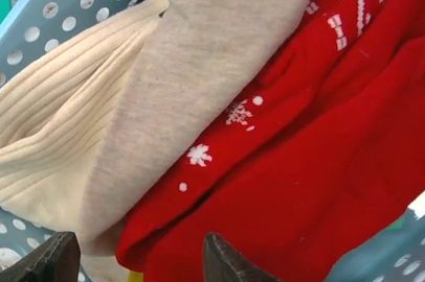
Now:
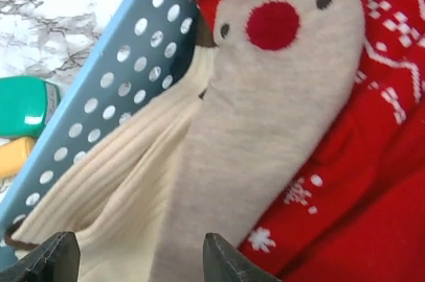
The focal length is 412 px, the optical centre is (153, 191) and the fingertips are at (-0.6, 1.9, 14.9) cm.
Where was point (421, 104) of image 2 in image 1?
[362, 35]
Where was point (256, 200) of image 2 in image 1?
[199, 114]
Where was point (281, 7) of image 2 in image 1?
out of view
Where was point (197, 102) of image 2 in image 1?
[156, 21]
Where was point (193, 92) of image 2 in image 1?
[154, 13]
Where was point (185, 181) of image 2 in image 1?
[134, 93]
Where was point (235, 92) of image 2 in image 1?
[191, 6]
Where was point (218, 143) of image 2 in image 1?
[170, 58]
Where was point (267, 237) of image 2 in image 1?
[205, 152]
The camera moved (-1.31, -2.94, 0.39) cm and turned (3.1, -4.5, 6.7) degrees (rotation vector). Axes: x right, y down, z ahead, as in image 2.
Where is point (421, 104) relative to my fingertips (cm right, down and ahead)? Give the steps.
In image 1: (362, 35)
Lens distortion: small
Without the rotation = (362, 35) rotated by (-3.1, 4.5, -6.7) degrees = (380, 28)
Parallax in y = 28 - 104 = -76 px
Pixels from centre = 28 - 191 = -163 px
Depth = (focal length * move down - pixels from centre * move ahead) / parallax = (412 * (-2.94) - (-163) * 0.39) / (-76) = (-1211.28 - (-63.57)) / (-76) = -1147.71 / (-76) = 15.1 cm
Right of the camera = (x - centre x) * depth / focal length = (421 - 153) * 15.1 / 412 = 9.8 cm
Down from the camera = (y - centre y) * depth / focal length = (104 - 191) * 15.1 / 412 = -3.2 cm
Offset = (right, down, depth) - fingertips = (9.8, -3.2, 15.1) - (-0.6, 1.9, 14.9) = (10.4, -5.1, 0.2) cm
Between the fingers? no
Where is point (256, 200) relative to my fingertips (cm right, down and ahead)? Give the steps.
In image 1: (199, 114)
Lens distortion: small
Without the rotation = (199, 114) rotated by (-3.1, 4.5, -6.7) degrees = (223, 129)
Parallax in y = 129 - 200 = -71 px
Pixels from centre = 129 - 191 = -62 px
Depth = (focal length * move down - pixels from centre * move ahead) / parallax = (412 * (-2.94) - (-62) * 0.39) / (-71) = (-1211.28 - (-24.18)) / (-71) = -1187.1 / (-71) = 16.7 cm
Right of the camera = (x - centre x) * depth / focal length = (256 - 153) * 16.7 / 412 = 4.2 cm
Down from the camera = (y - centre y) * depth / focal length = (200 - 191) * 16.7 / 412 = 0.4 cm
Offset = (right, down, depth) - fingertips = (4.2, 0.4, 16.7) - (-0.6, 1.9, 14.9) = (4.8, -1.5, 1.8) cm
Between the fingers? no
